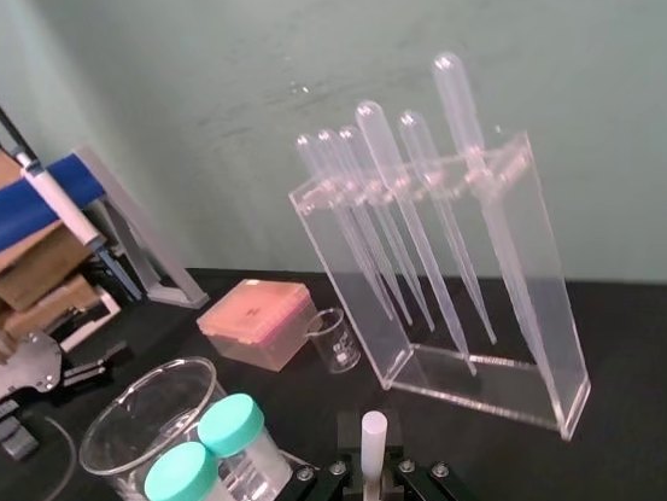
pixel [481, 245] range from camera: 775 millimeters
distance camera to pixel [198, 209]: 1364 millimeters
pixel [258, 231] z-depth: 1237 millimeters
farther from camera (pixel [106, 322] vs pixel [445, 328]): pixel [106, 322]
further back: pixel [431, 267] or pixel [95, 19]: pixel [95, 19]
